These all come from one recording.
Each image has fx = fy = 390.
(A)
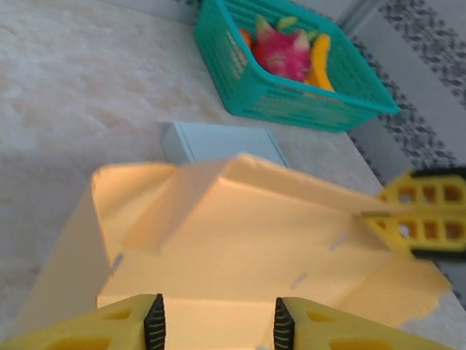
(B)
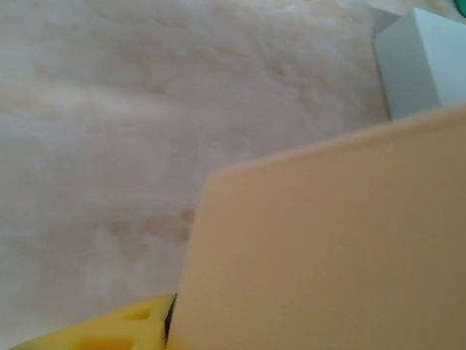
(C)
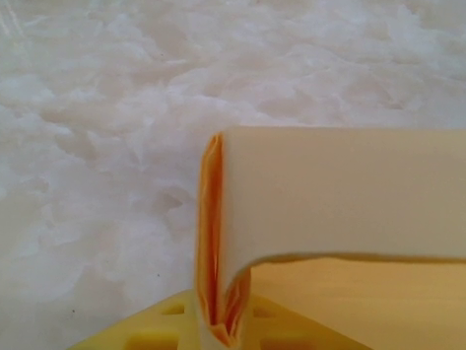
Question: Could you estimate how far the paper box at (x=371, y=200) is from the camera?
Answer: about 7.0 cm

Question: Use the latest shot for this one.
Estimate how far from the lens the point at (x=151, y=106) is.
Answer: about 22.9 cm

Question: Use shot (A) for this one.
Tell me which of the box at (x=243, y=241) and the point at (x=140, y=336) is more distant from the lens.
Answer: the box at (x=243, y=241)

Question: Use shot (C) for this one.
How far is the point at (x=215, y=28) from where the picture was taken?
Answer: about 27.6 cm

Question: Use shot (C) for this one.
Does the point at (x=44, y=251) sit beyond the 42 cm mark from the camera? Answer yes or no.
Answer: no

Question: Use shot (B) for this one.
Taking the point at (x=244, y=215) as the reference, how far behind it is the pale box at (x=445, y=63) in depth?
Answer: about 19.4 cm

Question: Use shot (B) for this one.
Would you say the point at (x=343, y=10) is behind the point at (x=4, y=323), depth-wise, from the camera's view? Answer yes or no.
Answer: yes

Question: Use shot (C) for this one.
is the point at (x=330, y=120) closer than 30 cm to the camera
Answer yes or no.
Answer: yes

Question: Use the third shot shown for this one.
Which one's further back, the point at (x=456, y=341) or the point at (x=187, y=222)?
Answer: the point at (x=187, y=222)

